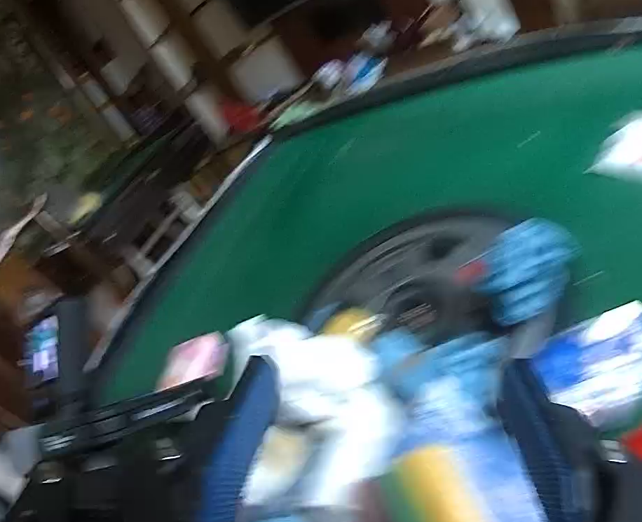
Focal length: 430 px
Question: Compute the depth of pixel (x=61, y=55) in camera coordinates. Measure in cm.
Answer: Close to 293.9 cm.

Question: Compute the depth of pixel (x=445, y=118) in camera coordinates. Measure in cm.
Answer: Close to 48.2 cm.

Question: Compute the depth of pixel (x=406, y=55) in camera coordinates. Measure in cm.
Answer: Close to 208.3 cm.

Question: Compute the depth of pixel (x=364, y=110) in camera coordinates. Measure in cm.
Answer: Close to 64.6 cm.

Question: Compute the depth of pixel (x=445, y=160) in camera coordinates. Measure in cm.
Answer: Close to 41.6 cm.

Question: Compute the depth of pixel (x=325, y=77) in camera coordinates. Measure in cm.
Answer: Close to 249.6 cm.

